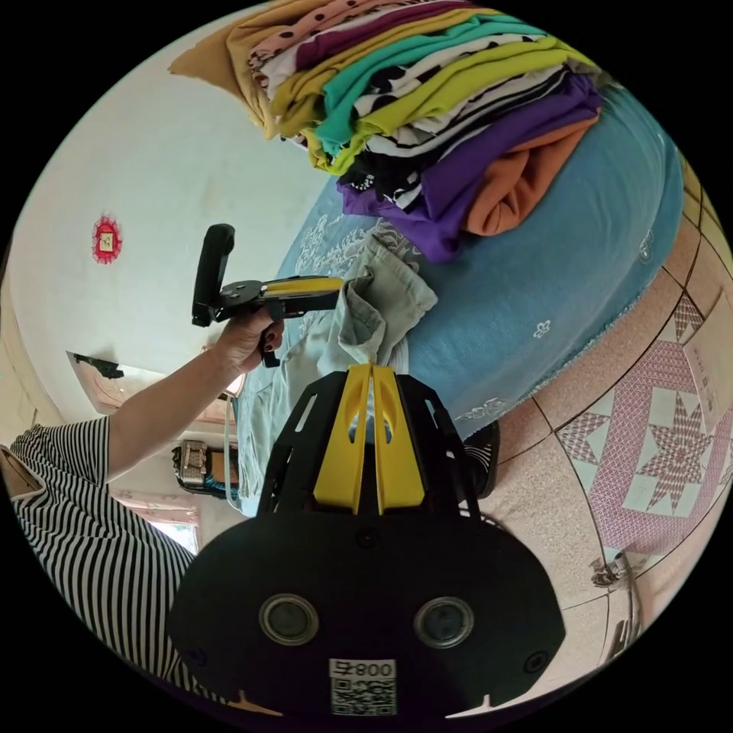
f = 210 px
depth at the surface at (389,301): 264 millimeters
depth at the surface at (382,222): 350 millimeters
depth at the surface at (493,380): 272 millimeters
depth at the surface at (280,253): 1030 millimeters
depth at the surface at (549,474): 526 millimeters
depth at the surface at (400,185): 149 millimeters
